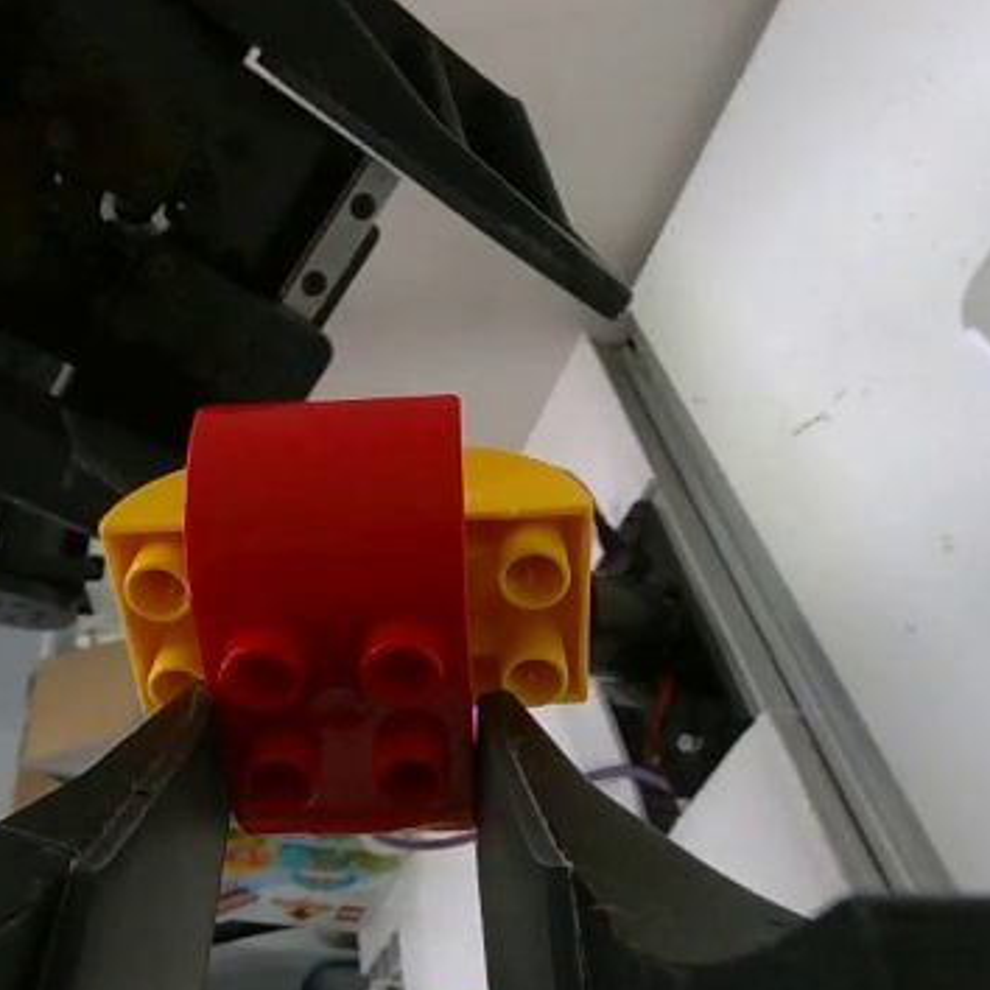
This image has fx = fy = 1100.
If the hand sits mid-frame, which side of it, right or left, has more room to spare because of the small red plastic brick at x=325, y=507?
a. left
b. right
b
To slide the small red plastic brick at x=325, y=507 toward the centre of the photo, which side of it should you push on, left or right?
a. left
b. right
a
